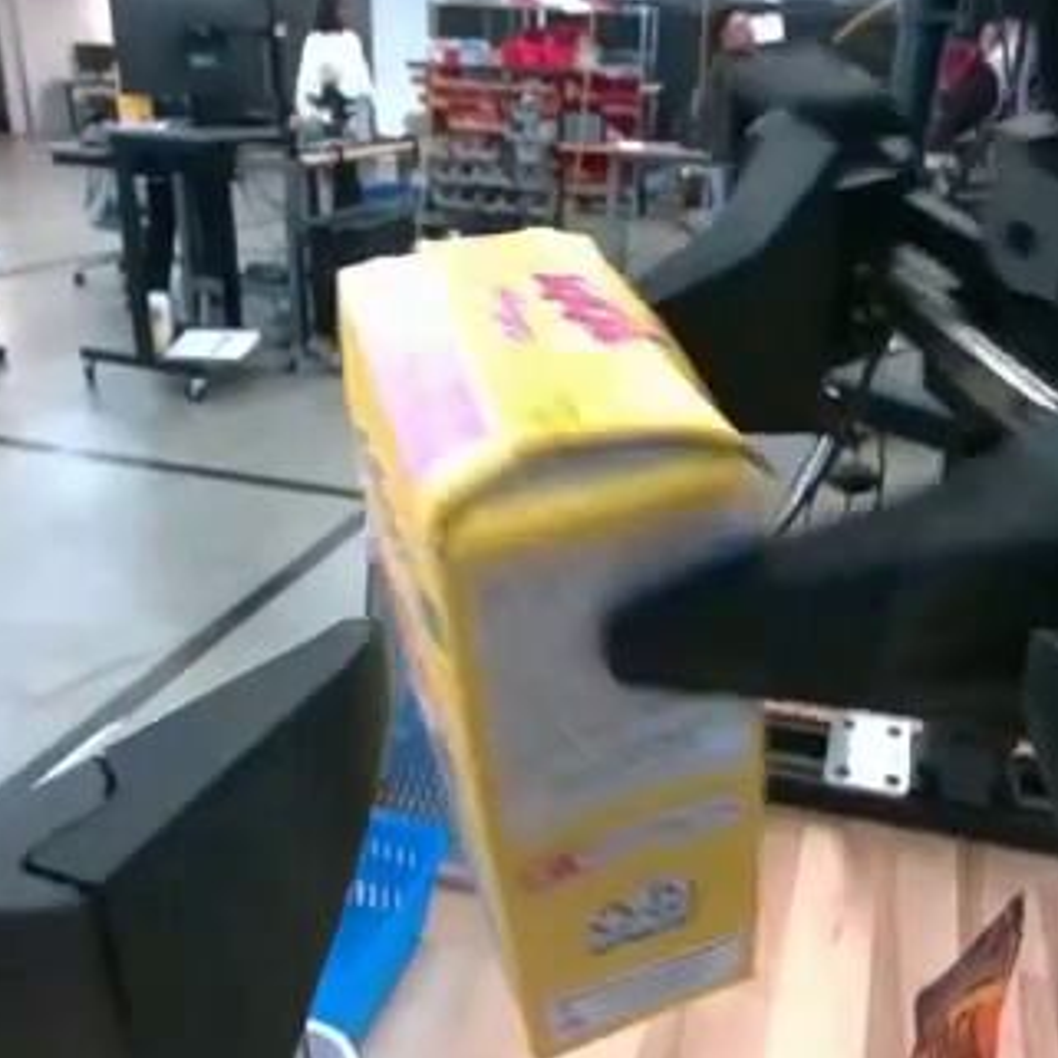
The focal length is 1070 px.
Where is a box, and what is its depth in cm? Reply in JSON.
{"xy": [538, 637], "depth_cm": 12.5}
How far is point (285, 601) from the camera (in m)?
2.608
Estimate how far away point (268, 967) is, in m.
0.080
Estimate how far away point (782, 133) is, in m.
0.196
